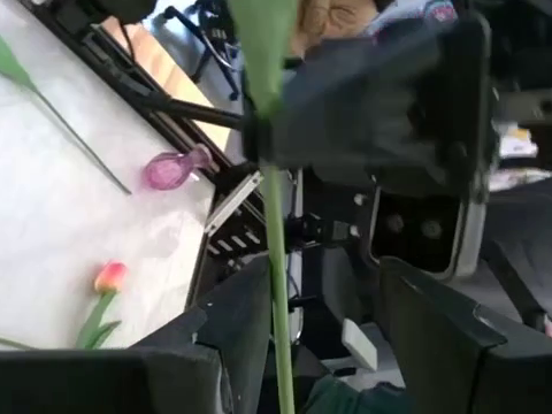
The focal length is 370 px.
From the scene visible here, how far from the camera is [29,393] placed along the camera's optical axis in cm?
3.7

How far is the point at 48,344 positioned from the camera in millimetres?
418

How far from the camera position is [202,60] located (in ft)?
7.610

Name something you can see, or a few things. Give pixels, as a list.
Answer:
- stem [278, 311]

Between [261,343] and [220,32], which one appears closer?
[261,343]

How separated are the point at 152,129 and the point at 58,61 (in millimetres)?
168

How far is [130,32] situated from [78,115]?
21.9 cm

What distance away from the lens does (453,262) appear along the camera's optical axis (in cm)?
16.7

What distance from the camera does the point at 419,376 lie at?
7.8 centimetres

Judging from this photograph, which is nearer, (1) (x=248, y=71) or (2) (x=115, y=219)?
(1) (x=248, y=71)

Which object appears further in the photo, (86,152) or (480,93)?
(86,152)

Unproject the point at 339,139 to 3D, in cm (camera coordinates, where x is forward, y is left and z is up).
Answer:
(10.7, -1.9, 1.9)

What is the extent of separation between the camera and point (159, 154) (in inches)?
23.90

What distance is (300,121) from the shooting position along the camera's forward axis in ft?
0.326

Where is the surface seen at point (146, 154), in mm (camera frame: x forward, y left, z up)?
(627, 214, 87)

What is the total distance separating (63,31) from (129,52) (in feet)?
0.393

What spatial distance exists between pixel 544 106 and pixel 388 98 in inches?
2.23

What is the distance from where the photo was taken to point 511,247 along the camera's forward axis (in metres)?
1.977
